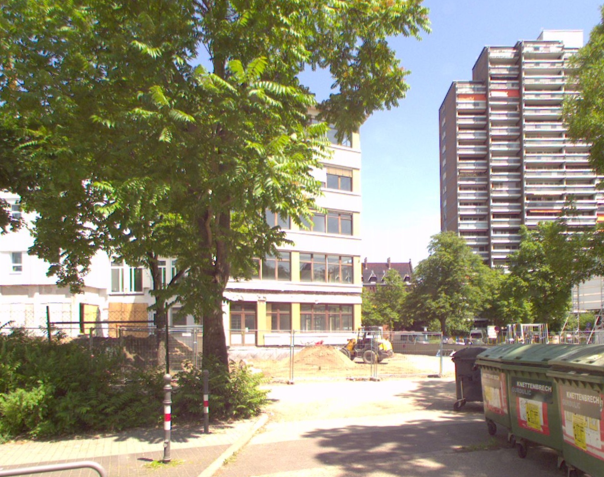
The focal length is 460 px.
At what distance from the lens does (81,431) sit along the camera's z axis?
7.47 metres

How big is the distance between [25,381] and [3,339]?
111 cm

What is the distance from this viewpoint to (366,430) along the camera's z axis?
7339 millimetres

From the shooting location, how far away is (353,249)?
134 ft

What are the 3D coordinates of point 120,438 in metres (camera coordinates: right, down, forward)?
(-2.85, 3.09, 7.05)

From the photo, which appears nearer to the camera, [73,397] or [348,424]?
[73,397]

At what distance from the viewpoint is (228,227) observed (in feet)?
33.5

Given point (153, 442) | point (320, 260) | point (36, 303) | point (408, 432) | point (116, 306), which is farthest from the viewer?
point (320, 260)

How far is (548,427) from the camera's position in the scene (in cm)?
479

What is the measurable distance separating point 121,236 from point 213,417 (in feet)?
12.0

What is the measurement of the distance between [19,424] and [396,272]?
5470 cm

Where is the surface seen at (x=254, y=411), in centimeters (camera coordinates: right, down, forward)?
(-92, 330, 862)

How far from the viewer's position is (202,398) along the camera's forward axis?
8.24m

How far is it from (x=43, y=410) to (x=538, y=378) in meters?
7.31

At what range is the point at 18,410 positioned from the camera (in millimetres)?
7201

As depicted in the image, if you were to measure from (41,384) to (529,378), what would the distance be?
7.42m

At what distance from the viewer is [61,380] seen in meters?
7.66

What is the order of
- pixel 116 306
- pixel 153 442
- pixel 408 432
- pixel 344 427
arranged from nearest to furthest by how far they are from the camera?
pixel 153 442 → pixel 408 432 → pixel 344 427 → pixel 116 306

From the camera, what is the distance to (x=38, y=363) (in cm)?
786

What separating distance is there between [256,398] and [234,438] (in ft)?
6.37

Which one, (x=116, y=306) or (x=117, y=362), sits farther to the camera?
(x=116, y=306)

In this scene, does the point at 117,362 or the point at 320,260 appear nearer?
the point at 117,362

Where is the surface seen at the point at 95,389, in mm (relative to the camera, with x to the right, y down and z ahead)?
(-3580, 2598, 7970)
